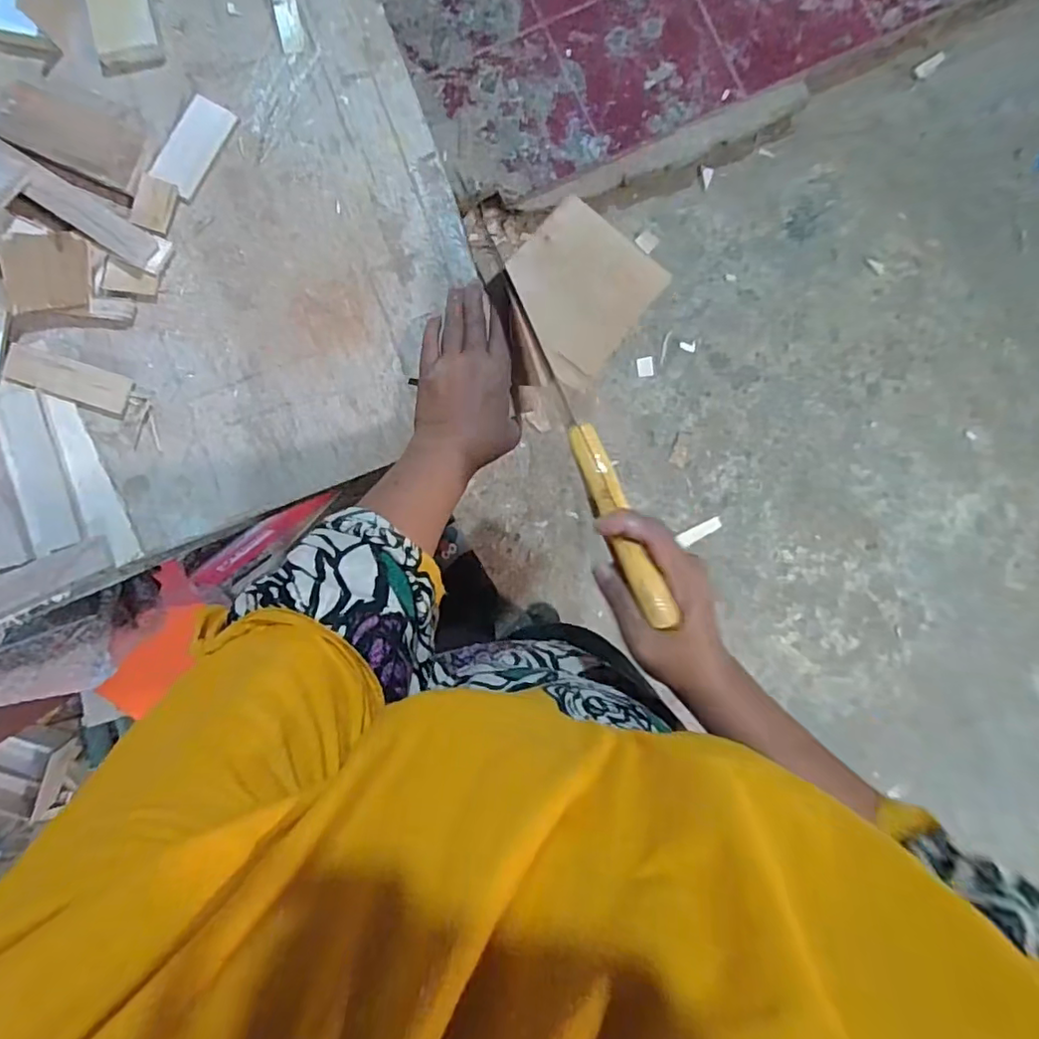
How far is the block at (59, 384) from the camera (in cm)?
49.0
